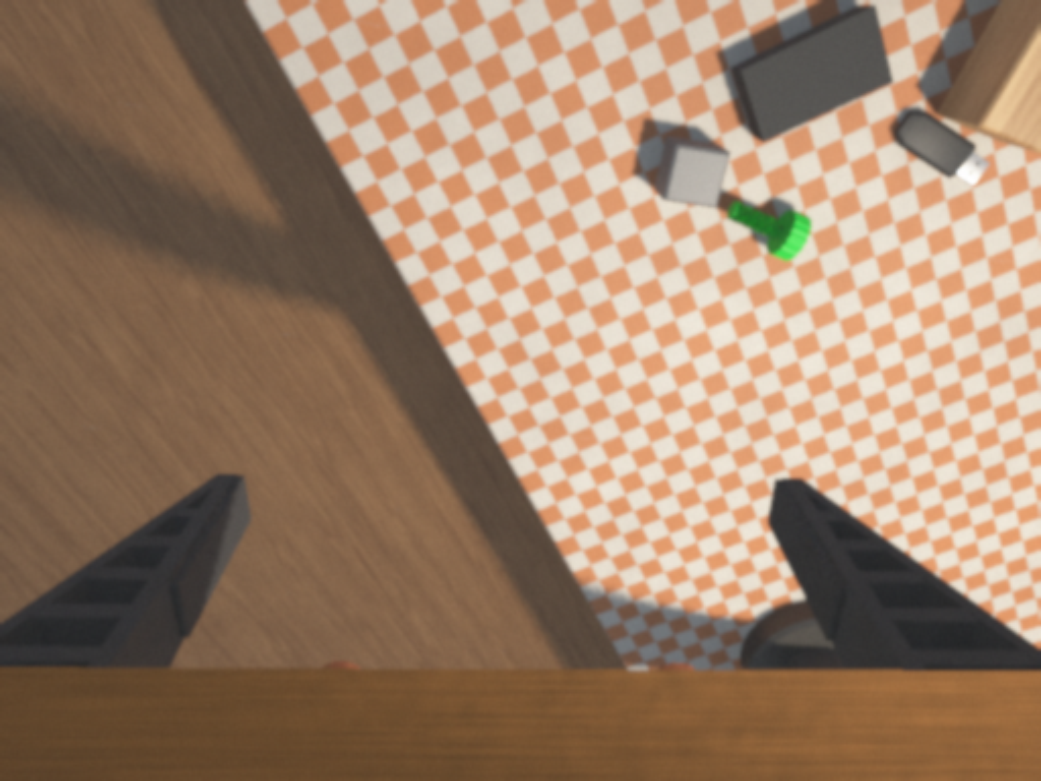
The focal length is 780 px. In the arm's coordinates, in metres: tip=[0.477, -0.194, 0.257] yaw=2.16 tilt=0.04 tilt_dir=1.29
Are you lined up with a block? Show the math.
Block: pixel (814, 72)
Where the gripper would land: (499, 177)
Error right in the picture ≈ 0.140 m
Error up in the picture ≈ 0.052 m
Picture right, in the arm's axes = (cos(yaw), sin(yaw)) = (cos(2.16), sin(2.16)) = (-0.556, 0.831)
Picture up, in the arm's axes = (-sin(yaw), cos(yaw)) = (-0.831, -0.556)
Move = error right × picture right + error up × picture up = 0.140 × (-0.556, 0.831) + 0.052 × (-0.831, -0.556) = (-0.121, 0.087) m
Goal = tip + move = (0.477, -0.194) + (-0.121, 0.087) = (0.356, -0.107) m
Length of the move = √((-0.121)² + 0.087²) = 0.149 m
Lined up (within 0.02 m)? 0.149 ≥ 0.02, so no
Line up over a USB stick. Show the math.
USB stick: pixel (940, 147)
Where the gripper would land: (499, 177)
Error right in the picture ≈ 0.213 m
Error up in the picture ≈ 0.018 m
Picture right, in the arm's axes = (cos(yaw), sin(yaw)) = (cos(2.16), sin(2.16)) = (-0.556, 0.831)
Picture up, in the arm's axes = (-sin(yaw), cos(yaw)) = (-0.831, -0.556)
Move = error right × picture right + error up × picture up = 0.213 × (-0.556, 0.831) + 0.018 × (-0.831, -0.556) = (-0.133, 0.167) m
Goal = tip + move = (0.477, -0.194) + (-0.133, 0.167) = (0.344, -0.027) m
Length of the move = √((-0.133)² + 0.167²) = 0.213 m
Lined up already (within 0.02 m)? 0.213 ≥ 0.02, so no
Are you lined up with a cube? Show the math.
Cube: pixel (692, 171)
Where the gripper would land: (499, 177)
Error right in the picture ≈ 0.089 m
Error up in the picture ≈ 0.009 m
Picture right, in the arm's axes = (cos(yaw), sin(yaw)) = (cos(2.16), sin(2.16)) = (-0.556, 0.831)
Picture up, in the arm's axes = (-sin(yaw), cos(yaw)) = (-0.831, -0.556)
Move = error right × picture right + error up × picture up = 0.089 × (-0.556, 0.831) + 0.009 × (-0.831, -0.556) = (-0.057, 0.069) m
Goal = tip + move = (0.477, -0.194) + (-0.057, 0.069) = (0.420, -0.125) m
Length of the move = √((-0.057)² + 0.069²) = 0.089 m
Lined up (within 0.02 m)? 0.089 ≥ 0.02, so no
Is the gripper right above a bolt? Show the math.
Bolt: pixel (777, 230)
Where the gripper would land: (499, 177)
Error right in the picture ≈ 0.137 m
Error up in the picture ≈ -0.022 m
Picture right, in the arm's axes = (cos(yaw), sin(yaw)) = (cos(2.16), sin(2.16)) = (-0.556, 0.831)
Picture up, in the arm's axes = (-sin(yaw), cos(yaw)) = (-0.831, -0.556)
Move = error right × picture right + error up × picture up = 0.137 × (-0.556, 0.831) + (-0.022) × (-0.831, -0.556) = (-0.058, 0.126) m
Goal = tip + move = (0.477, -0.194) + (-0.058, 0.126) = (0.419, -0.068) m
Length of the move = √((-0.058)² + 0.126²) = 0.139 m
Lined up (within 0.02 m)? 0.139 ≥ 0.02, so no
